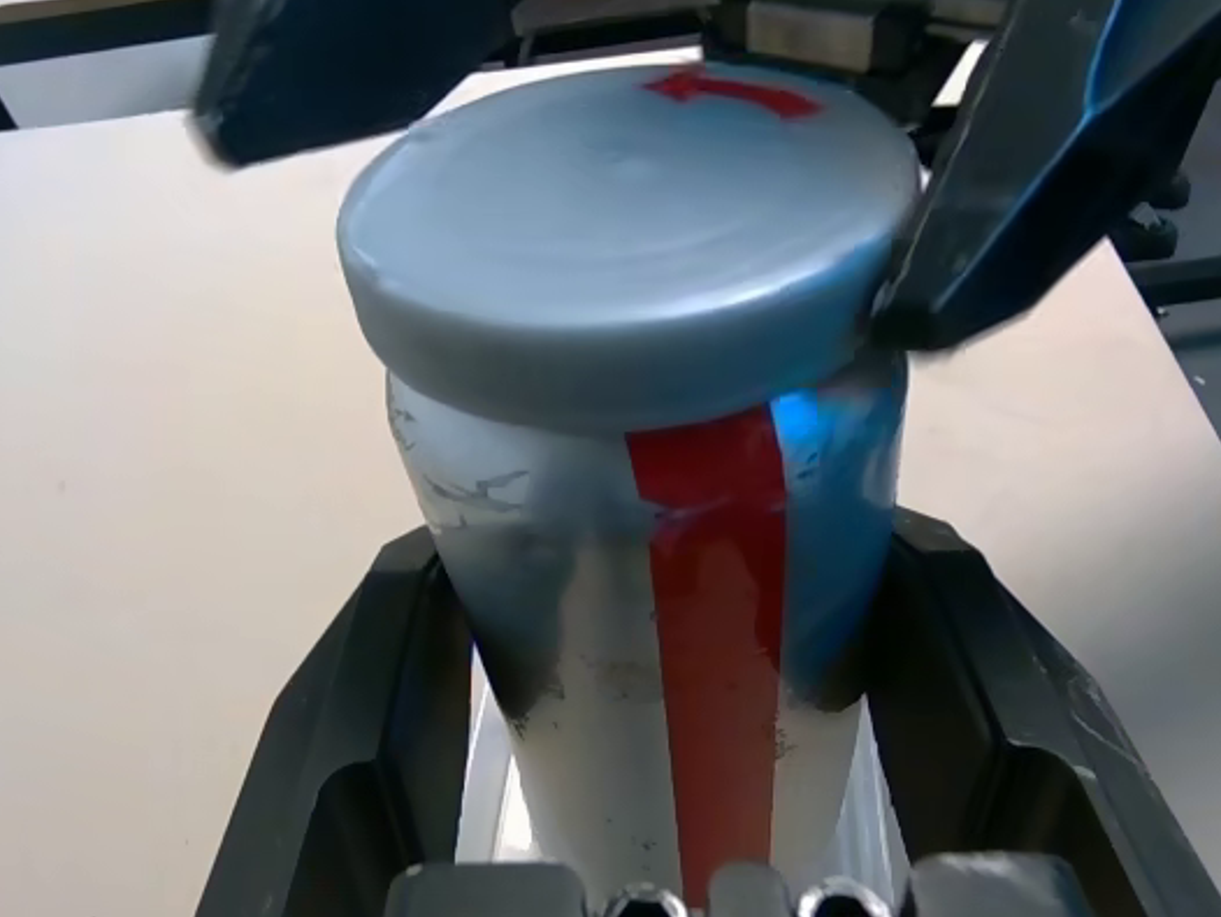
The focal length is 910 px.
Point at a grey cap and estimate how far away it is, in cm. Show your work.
Position in the image: (637, 244)
Endpoints: (348, 284), (905, 214)
Apparent span = sqrt((905 - 348)^2 + (284 - 214)^2) = 561 px
Actual span ≈ 5.2 cm
Depth = focal length * actual span / apparent span = 910 * 5.2 / 561 = 8.4 cm
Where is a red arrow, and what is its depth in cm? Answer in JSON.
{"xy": [690, 82], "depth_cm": 10.9}
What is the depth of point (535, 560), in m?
0.094
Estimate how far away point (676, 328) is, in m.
0.076
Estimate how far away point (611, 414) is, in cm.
8.0
